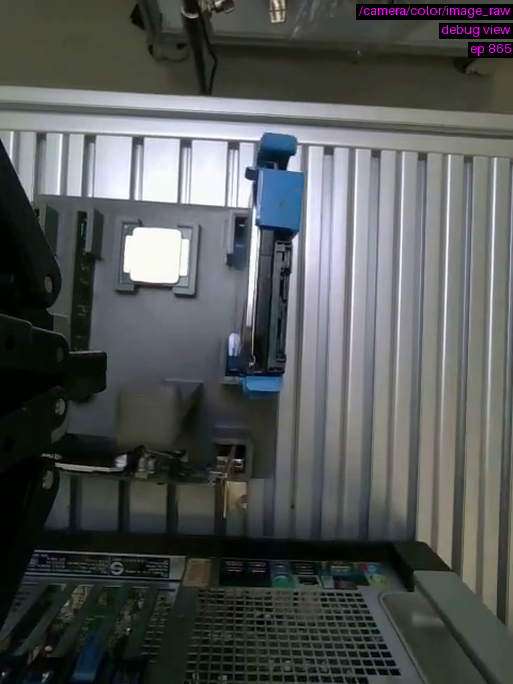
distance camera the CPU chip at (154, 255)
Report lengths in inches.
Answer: That's 12.7 inches.
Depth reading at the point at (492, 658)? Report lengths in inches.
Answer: 8.3 inches, roughly.
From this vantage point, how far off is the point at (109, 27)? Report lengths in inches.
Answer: Roughly 47.4 inches.
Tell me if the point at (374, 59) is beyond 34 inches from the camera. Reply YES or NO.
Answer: YES
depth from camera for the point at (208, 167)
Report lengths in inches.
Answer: 13.6 inches or so.
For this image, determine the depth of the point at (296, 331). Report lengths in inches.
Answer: 13.6 inches or so.
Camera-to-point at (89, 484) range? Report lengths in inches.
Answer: 13.3 inches, roughly.
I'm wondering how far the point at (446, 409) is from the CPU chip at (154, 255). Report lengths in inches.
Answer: About 10.6 inches.
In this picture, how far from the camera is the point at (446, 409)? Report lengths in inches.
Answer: Roughly 13.7 inches from the viewpoint.
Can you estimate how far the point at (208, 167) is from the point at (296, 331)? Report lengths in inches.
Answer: Best guess: 6.0 inches.
